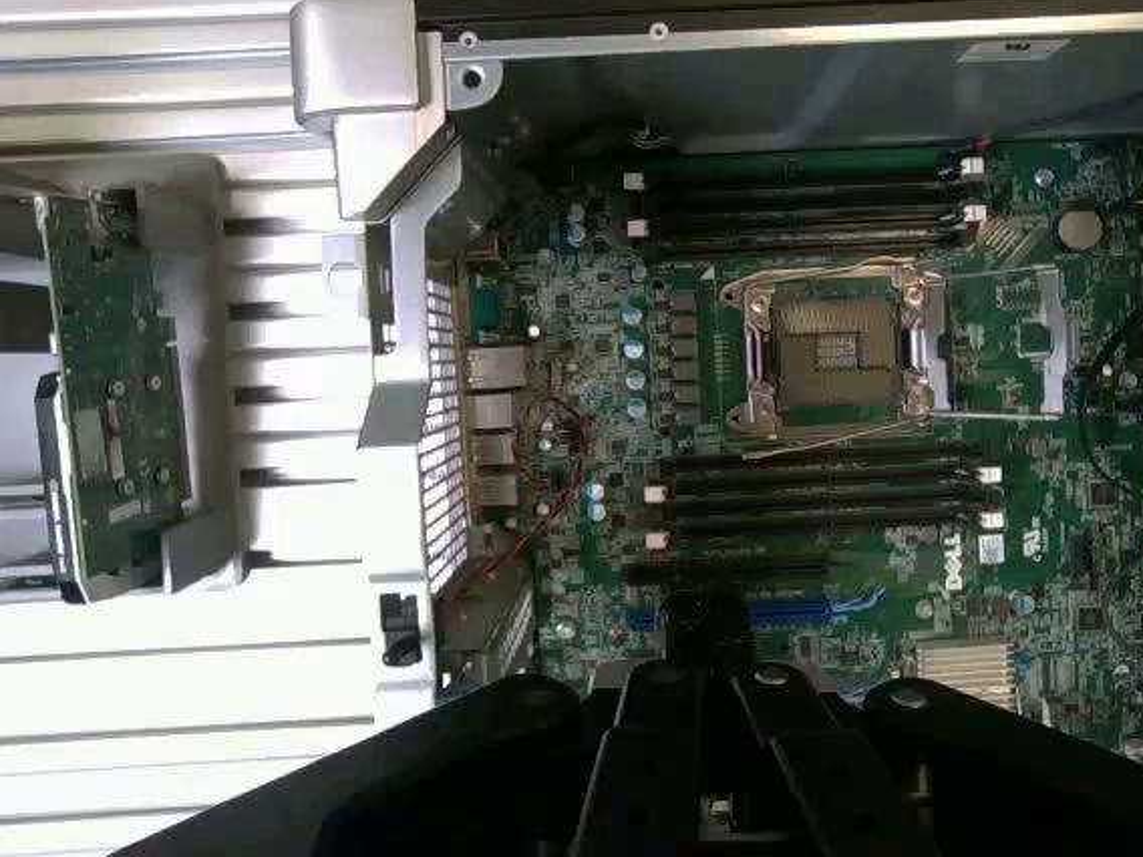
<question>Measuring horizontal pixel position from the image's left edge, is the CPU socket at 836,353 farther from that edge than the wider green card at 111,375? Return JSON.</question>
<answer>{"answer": "yes"}</answer>
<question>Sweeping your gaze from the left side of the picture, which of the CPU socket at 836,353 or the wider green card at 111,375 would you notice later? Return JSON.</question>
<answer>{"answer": "the CPU socket"}</answer>
